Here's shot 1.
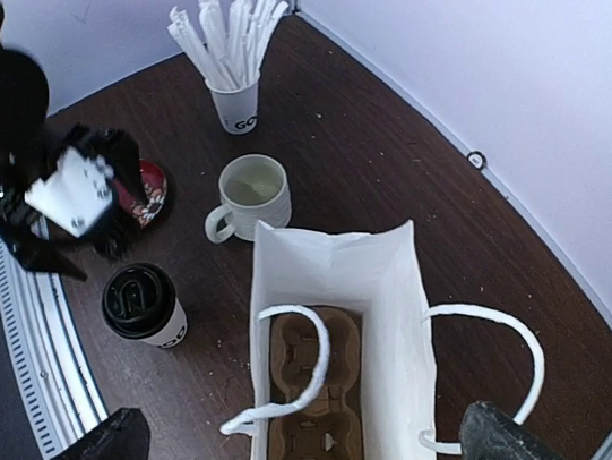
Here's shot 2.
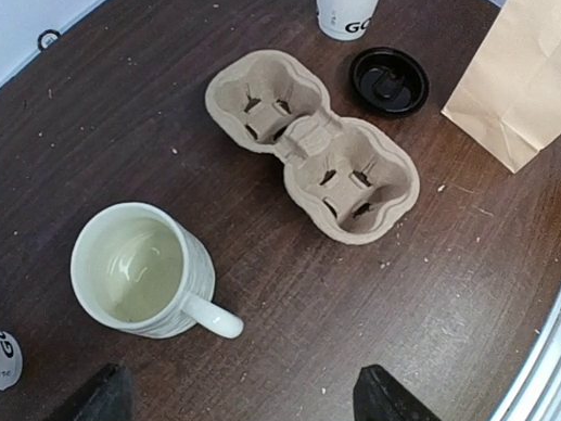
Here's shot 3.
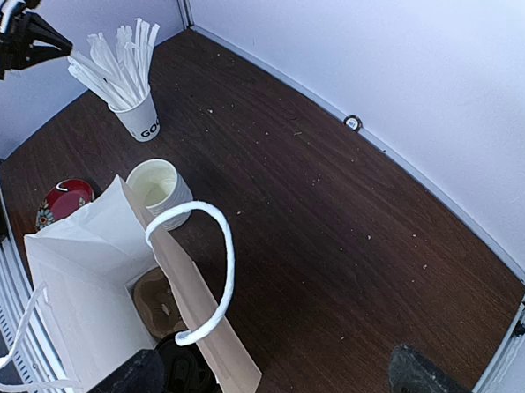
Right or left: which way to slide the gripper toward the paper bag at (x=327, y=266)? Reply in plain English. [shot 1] Right.
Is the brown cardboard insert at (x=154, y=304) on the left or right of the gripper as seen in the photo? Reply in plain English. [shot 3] Should be left.
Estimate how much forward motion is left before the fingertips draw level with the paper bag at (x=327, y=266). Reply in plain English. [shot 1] Around 20.6 centimetres to go.
